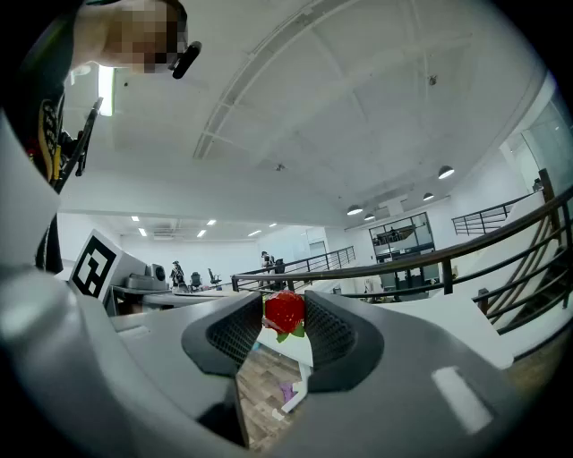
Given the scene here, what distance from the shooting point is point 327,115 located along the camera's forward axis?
238.3 cm

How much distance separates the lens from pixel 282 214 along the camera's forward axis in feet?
12.470

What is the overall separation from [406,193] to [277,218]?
6363mm

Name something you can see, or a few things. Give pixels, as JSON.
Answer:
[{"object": "strawberry", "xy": [285, 312]}]

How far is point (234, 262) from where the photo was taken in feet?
25.396

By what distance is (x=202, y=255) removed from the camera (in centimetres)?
681.3

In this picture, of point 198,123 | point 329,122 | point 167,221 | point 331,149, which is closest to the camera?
point 198,123

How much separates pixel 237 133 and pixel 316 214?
3.729 metres

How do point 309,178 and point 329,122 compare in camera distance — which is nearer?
point 329,122

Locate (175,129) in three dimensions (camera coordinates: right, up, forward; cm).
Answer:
(-187.8, 167.6, 164.5)

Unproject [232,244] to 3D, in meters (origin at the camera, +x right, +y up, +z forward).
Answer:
(-3.221, -1.153, 7.967)

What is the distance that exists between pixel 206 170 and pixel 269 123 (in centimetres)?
161.2

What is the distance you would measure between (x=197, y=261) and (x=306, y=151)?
24.408 feet

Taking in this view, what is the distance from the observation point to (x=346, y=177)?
4.554 meters

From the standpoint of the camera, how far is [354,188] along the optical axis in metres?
5.299

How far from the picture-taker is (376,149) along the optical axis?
3.308m

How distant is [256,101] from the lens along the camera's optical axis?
1.823m

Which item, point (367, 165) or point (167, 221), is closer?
point (367, 165)
